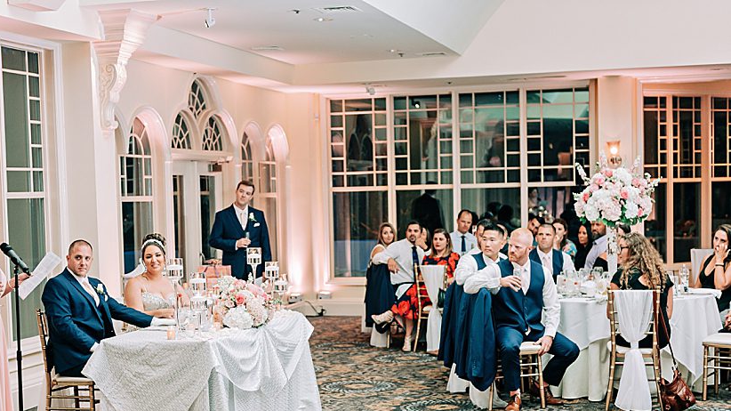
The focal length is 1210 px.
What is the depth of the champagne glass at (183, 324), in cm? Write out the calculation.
Edges: (183, 307), (185, 337)
True size ≈ 19.1 cm
Apparent size = sqrt((185 - 183)^2 + (337 - 307)^2) = 30 px
Distance = focal length * true size / apparent size = 1210 * 19.1 / 30 = 770.4 cm
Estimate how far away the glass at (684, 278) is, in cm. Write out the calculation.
Edges: (684, 265), (684, 292)
True size ≈ 22.3 cm
Apparent size = 292 - 265 = 27 px
Distance = focal length * true size / apparent size = 1210 * 22.3 / 27 = 999.4 cm
